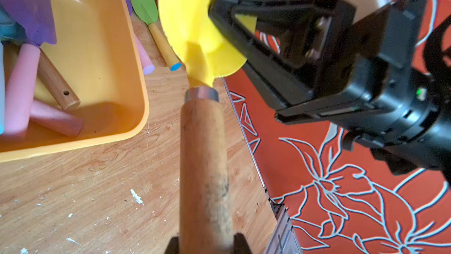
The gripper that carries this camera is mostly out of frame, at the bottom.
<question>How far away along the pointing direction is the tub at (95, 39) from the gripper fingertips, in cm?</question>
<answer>Close to 30.4 centimeters.</answer>
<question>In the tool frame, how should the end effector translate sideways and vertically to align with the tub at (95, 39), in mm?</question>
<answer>Move 178 millimeters to the left and 47 millimeters up.</answer>
